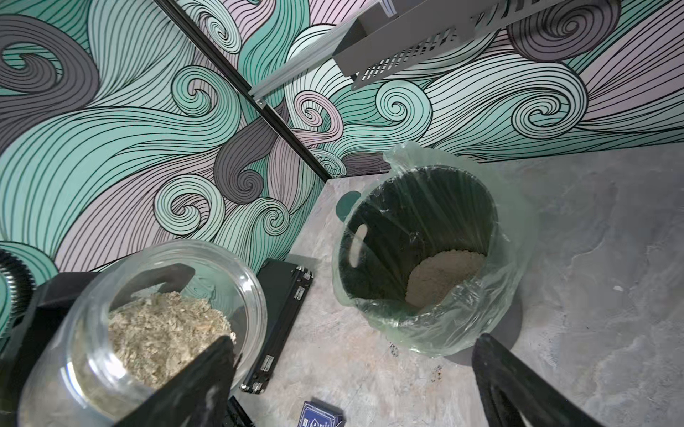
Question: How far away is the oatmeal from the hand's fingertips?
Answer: My estimate: 122 millimetres.

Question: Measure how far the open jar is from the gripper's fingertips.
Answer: 133 millimetres away.

